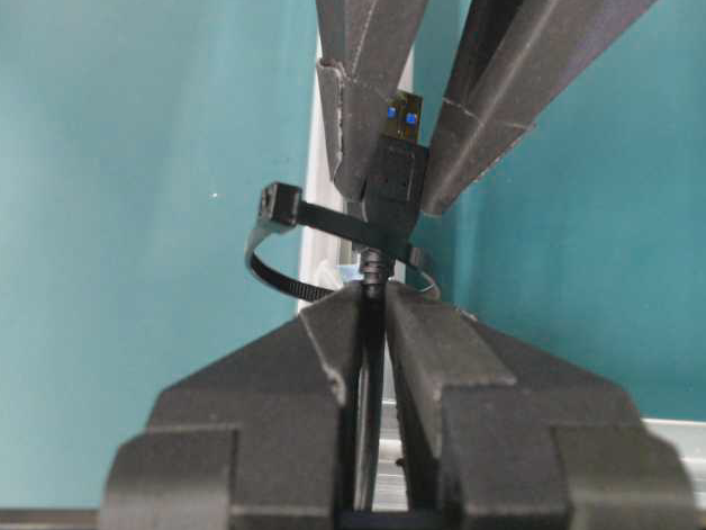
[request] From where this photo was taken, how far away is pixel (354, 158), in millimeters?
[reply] ~156 mm
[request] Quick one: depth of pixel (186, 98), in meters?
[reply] ~0.251 m
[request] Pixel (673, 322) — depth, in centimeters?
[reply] ~24.3 cm
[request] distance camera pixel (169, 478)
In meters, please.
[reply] ~0.067 m
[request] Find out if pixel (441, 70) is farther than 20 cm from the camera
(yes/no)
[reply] yes
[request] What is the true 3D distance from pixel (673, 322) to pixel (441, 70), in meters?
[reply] ~0.118 m
